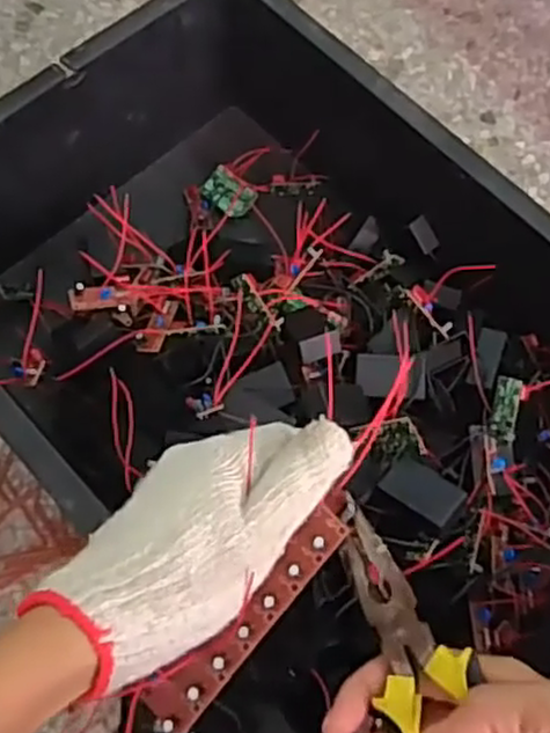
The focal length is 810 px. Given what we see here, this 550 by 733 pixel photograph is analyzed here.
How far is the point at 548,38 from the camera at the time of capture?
2.683ft

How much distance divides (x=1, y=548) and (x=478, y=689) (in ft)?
1.369

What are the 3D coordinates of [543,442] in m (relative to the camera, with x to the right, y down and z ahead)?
(0.194, 0.054, 0.585)

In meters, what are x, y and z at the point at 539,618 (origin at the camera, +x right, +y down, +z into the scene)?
(0.171, 0.161, 0.533)

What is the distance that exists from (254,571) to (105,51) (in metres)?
0.420

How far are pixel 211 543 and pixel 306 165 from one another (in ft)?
1.561

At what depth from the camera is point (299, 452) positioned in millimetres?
354

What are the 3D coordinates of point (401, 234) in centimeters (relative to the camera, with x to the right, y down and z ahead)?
(10.2, -10.7, 64.1)

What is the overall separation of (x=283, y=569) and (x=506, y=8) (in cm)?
71.5

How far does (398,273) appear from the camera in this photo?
0.642 m

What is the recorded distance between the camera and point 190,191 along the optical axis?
710mm

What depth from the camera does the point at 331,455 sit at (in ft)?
1.166

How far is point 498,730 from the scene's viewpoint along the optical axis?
312 mm

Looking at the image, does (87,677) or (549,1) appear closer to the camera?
(87,677)

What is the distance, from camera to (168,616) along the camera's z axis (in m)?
0.316

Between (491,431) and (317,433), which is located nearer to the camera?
(317,433)

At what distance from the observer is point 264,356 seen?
0.539 meters

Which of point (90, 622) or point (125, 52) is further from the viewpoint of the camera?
point (125, 52)

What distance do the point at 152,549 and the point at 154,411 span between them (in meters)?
0.221

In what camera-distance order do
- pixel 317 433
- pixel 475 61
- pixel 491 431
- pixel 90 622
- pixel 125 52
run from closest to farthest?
pixel 90 622, pixel 317 433, pixel 491 431, pixel 125 52, pixel 475 61

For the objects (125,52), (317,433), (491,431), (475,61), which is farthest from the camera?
(475,61)

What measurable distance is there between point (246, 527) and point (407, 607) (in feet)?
0.264

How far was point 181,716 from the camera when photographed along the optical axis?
0.357 m
